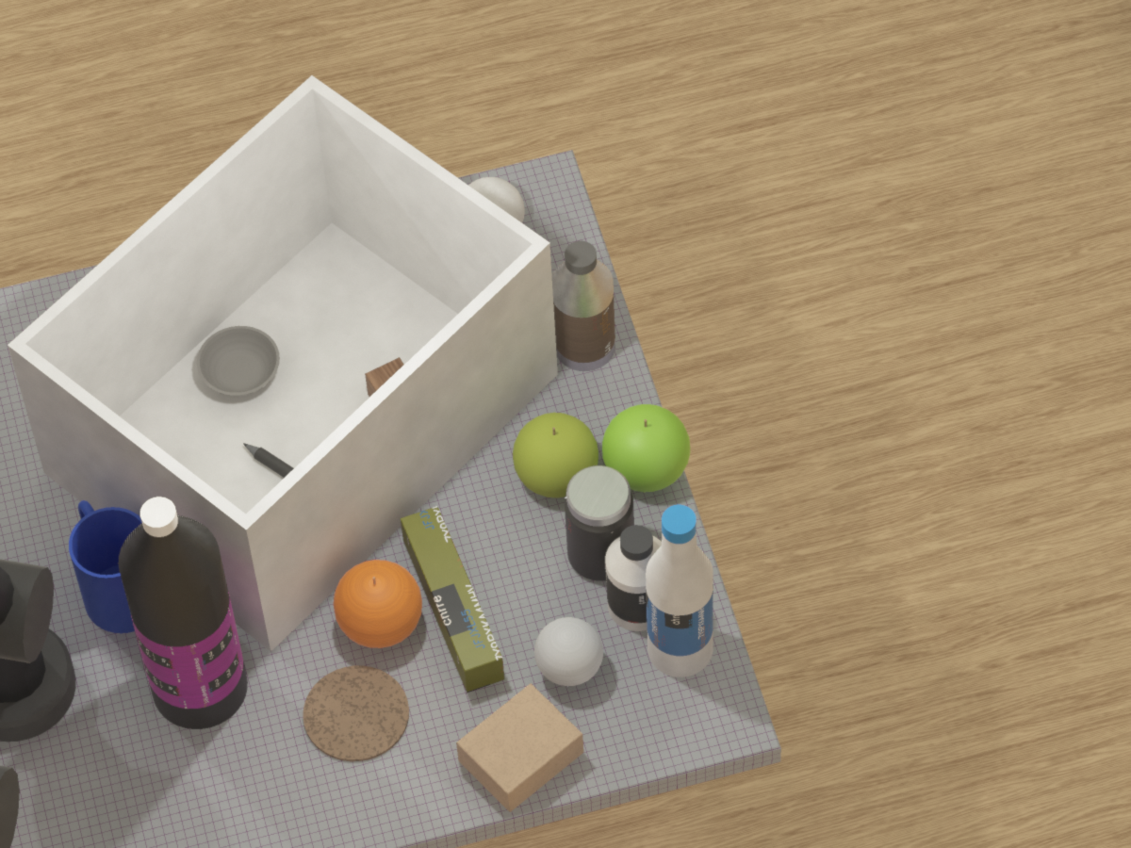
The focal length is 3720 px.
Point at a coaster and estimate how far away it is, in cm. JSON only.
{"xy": [355, 713], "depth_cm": 339.1}
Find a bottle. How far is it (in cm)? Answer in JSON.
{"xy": [583, 309], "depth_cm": 349.9}
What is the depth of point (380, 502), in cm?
343.5
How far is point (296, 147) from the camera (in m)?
3.546
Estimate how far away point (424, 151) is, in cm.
455.9
